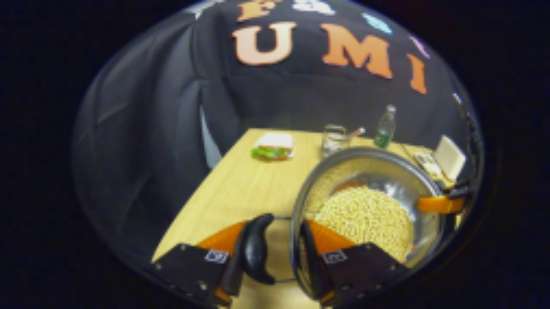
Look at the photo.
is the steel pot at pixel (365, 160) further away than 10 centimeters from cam Yes.
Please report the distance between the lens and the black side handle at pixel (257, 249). Roughly 8.4 centimeters from the viewpoint.
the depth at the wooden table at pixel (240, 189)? The camera is 33.1 centimeters from the wooden table at pixel (240, 189).
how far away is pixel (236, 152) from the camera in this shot Estimated at 47.6 centimeters.
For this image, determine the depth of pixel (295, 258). Around 7.6 centimeters.
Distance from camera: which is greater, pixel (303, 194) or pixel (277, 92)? The more distant is pixel (277, 92).
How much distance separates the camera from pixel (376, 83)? About 41.5 centimeters.
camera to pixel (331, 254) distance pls Estimated at 5.9 centimeters.
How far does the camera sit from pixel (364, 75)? That's 41.2 centimeters.
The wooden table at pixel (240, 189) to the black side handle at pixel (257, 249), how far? Approximately 25.7 centimeters.
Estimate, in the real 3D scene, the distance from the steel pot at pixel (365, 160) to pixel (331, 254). Looks like 19.8 centimeters.
